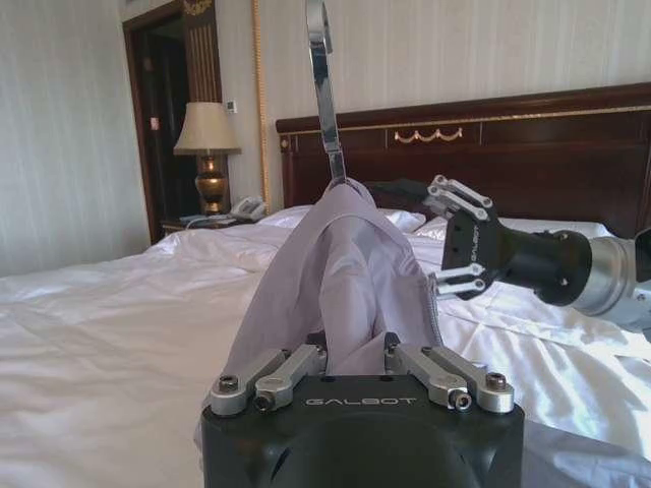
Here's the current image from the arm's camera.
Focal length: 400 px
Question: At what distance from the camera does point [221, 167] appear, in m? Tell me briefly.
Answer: 2.80 m from the camera.

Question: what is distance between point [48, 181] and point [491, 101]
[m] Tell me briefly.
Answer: About 3.20 m, straight-line.

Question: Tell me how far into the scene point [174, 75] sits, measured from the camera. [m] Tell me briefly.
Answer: Around 3.57 m.

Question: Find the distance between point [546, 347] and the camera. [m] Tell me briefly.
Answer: Somewhere near 0.77 m.

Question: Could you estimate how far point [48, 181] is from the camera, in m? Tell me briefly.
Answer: About 3.09 m.

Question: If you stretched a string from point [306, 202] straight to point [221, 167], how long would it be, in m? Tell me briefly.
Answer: About 0.73 m apart.

